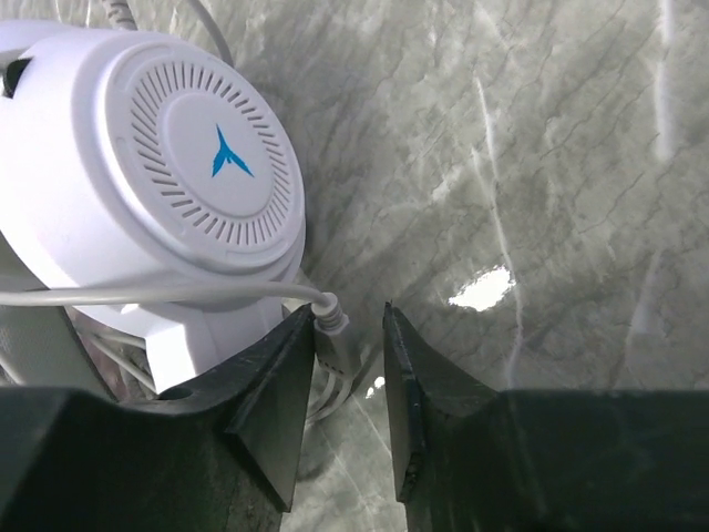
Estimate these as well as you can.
> is the spot at pixel (111, 155) closer than 7 inches to the camera
yes
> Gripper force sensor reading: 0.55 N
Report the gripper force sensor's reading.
0.55 N
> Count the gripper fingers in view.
Two
> For the log: distance between the spot at pixel (111, 155) and the point at pixel (211, 166) in inches? Roughly is fine. Digits only.
1
> What's the depth to the point at pixel (211, 166) in inches? Roughly is fine. Digits only.
5
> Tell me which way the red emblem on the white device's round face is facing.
The emblem on the white device is blue, not red.
> How distant is the spot at pixel (602, 152) from the spot at pixel (346, 403) in inches? Roughly is fine. Digits only.
5
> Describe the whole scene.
A rounded white device with a ring of slots and a blue emblem sits at the left on a grey, marble-patterned surface, with pale cables around it. Two dark gripper fingers reach in from the bottom, near a cable's pale connector.
